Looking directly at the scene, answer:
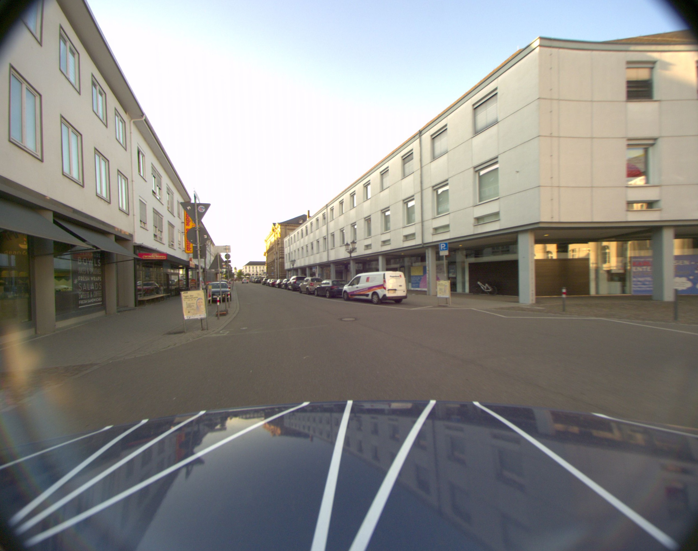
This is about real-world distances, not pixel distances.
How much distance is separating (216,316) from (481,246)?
52.6 feet

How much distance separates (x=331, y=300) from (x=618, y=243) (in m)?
19.0

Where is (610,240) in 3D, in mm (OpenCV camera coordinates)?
(14657, -2144, 13802)

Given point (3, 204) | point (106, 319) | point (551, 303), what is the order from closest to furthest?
point (3, 204) < point (106, 319) < point (551, 303)

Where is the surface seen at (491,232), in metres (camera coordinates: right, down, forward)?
(7.28, -2.37, 12.61)

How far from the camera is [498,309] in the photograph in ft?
36.3

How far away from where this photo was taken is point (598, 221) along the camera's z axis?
10.9m

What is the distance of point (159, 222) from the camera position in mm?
19454

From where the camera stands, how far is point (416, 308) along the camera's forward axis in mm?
12099

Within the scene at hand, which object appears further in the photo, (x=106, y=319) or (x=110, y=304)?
(x=110, y=304)

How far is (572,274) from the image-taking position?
556 inches

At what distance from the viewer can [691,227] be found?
11.0m

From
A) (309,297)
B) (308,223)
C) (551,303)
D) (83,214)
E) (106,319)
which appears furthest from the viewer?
(308,223)

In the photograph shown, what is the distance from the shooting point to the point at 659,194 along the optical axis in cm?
1095

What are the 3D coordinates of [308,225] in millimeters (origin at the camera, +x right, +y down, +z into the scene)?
(-7501, -9440, 43773)

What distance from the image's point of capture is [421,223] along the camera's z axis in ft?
57.0

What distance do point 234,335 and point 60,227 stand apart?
8.30m

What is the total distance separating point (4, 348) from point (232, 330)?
17.9 ft

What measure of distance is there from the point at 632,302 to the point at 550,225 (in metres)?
6.49

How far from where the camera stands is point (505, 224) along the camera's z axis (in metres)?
12.0

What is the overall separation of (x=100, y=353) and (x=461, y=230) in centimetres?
1571

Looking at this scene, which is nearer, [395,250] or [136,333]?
[136,333]

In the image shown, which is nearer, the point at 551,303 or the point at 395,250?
the point at 551,303
